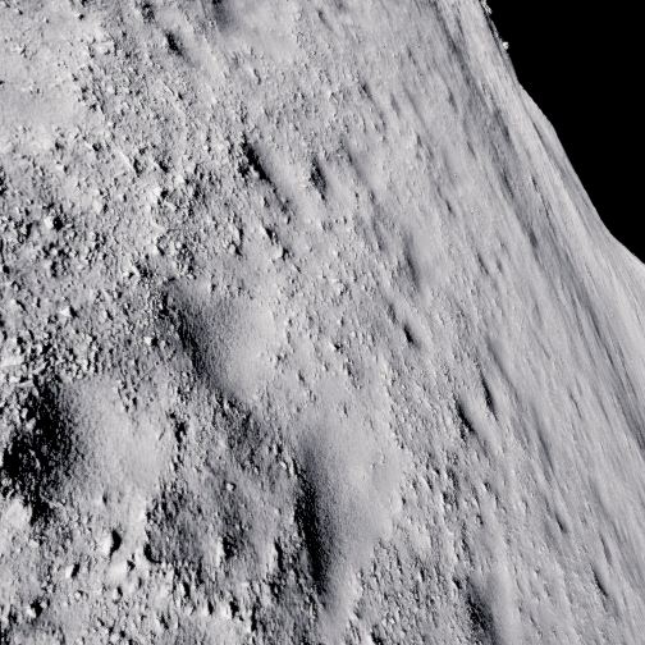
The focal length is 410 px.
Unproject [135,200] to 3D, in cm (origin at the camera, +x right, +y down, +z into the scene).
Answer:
(-143, -93, 308)

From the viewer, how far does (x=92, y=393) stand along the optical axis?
2.36 metres

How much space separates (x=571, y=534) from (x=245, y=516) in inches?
250

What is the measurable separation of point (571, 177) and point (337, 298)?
41.1 m

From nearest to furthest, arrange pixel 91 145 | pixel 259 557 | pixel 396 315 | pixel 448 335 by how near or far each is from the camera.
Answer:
pixel 259 557, pixel 91 145, pixel 396 315, pixel 448 335

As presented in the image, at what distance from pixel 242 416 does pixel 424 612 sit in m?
2.42

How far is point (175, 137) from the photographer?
3.62 metres

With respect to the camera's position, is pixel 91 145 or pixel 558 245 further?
pixel 558 245

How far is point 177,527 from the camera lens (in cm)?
240

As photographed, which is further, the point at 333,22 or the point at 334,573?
the point at 333,22

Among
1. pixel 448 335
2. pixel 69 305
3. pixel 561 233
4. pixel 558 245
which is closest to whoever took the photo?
pixel 69 305

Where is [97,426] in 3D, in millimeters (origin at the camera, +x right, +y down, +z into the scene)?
(-1274, 589, 2309)

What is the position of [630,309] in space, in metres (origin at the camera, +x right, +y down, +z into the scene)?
(21.36, -0.95, 28.73)

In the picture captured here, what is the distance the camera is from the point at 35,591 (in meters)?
1.85

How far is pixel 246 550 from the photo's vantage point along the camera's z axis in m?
2.66

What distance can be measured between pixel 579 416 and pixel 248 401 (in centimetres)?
932

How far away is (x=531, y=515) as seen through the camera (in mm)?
5853

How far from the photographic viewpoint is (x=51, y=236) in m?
2.55

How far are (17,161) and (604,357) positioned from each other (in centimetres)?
1745

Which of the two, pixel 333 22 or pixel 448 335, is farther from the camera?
pixel 333 22

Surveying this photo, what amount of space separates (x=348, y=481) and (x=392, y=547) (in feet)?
2.37

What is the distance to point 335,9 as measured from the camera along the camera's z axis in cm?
765

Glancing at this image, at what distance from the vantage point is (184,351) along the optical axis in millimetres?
2920
